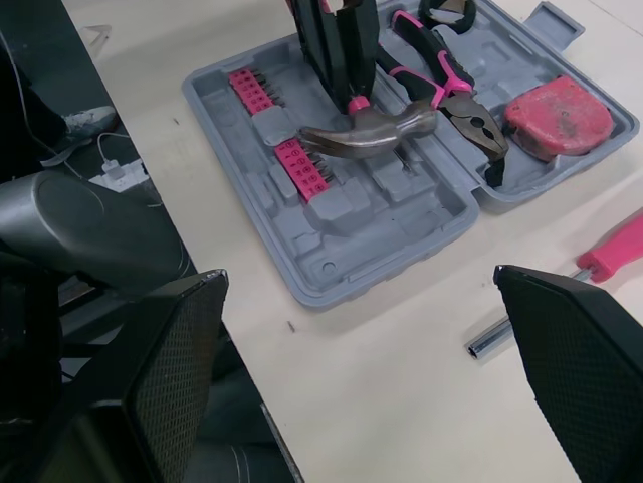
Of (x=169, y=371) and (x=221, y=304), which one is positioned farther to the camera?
(x=221, y=304)

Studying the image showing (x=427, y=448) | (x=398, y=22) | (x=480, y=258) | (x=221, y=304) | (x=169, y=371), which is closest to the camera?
(x=169, y=371)

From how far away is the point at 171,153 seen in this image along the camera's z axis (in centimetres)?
28.0

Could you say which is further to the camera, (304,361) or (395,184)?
(395,184)

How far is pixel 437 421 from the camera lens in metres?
0.197

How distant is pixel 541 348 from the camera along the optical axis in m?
0.082

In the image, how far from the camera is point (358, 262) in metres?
0.227

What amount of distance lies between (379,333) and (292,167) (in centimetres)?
11.3

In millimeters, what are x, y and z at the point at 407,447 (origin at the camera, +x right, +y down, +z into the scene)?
(42, 100, 192)

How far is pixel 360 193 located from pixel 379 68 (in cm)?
10.6

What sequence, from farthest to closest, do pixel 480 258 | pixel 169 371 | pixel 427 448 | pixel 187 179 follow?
1. pixel 187 179
2. pixel 480 258
3. pixel 427 448
4. pixel 169 371

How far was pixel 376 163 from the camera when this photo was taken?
0.249 metres

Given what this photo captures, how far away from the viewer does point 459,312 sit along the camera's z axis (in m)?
0.220

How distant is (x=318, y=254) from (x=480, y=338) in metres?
0.099

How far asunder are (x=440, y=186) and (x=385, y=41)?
5.75 inches

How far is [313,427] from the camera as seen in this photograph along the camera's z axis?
0.197 meters

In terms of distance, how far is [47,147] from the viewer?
3.545 ft

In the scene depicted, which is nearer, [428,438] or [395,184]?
[428,438]

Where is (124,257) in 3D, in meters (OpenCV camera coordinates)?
(-0.184, 0.015, 0.369)

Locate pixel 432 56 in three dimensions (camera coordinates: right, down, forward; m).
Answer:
(0.083, -0.137, 0.295)

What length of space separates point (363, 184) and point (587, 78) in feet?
0.568

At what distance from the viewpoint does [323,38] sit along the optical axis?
0.676 ft

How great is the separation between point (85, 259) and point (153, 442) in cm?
33.0
